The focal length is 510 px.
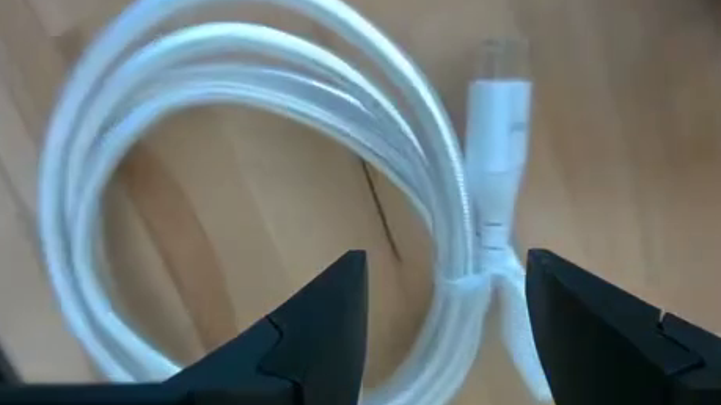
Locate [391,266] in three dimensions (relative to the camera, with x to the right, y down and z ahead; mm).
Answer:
(10, 19, 153)

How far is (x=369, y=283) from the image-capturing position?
0.16 metres

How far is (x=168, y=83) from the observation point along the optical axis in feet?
0.46

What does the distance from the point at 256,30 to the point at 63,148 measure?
0.07 m

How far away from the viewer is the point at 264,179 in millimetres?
158

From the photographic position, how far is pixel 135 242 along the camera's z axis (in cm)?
18.4

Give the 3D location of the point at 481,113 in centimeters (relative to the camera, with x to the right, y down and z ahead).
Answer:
(2.8, -2.0, 11.6)

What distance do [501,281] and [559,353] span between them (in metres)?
0.04

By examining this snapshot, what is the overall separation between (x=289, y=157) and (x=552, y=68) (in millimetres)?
77

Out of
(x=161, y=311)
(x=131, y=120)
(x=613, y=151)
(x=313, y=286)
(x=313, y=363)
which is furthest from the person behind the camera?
(x=161, y=311)

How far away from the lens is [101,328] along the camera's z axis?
0.18 meters

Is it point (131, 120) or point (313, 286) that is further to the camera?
point (131, 120)

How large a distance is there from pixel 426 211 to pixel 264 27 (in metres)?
0.06

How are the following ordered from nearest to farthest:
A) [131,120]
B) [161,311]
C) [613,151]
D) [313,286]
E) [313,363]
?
1. [313,363]
2. [313,286]
3. [613,151]
4. [131,120]
5. [161,311]

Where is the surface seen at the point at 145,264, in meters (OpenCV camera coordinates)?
(-0.074, 0.021, 0.186)

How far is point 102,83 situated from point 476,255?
0.11 meters

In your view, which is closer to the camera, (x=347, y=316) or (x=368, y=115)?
(x=347, y=316)

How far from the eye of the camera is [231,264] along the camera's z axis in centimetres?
17.3

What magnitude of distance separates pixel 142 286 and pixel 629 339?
16.7 centimetres

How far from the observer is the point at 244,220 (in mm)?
165

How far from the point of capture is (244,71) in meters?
0.13

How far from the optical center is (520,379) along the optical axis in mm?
150
